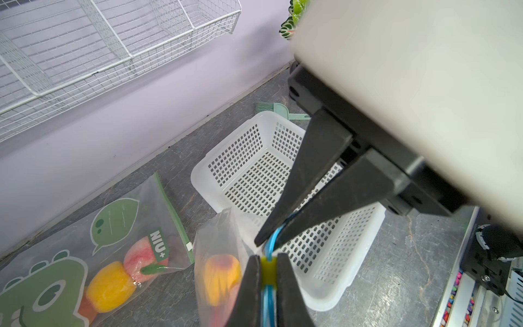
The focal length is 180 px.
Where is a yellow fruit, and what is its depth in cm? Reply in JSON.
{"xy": [111, 287], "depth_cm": 32.2}
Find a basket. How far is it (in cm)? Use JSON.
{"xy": [238, 177], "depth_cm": 49.7}
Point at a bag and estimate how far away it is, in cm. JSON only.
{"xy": [75, 277], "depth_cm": 32.7}
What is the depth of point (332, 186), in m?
0.083
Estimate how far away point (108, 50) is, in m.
0.379
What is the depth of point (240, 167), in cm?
49.9
